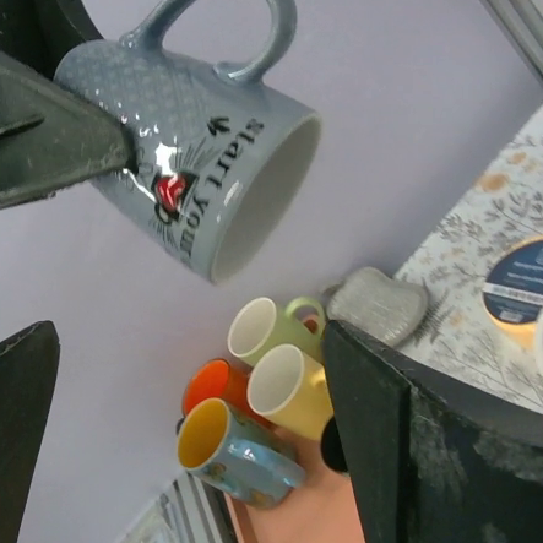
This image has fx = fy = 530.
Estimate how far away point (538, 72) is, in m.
0.69
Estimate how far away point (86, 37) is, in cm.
24.6
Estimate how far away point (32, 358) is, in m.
0.12
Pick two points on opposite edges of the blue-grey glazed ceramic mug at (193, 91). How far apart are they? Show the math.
Physical size ≈ 8.3 cm
Edge pixels: (147, 15), (275, 226)
Apparent size = √((275 - 147)² + (226 - 15)²) = 247 px
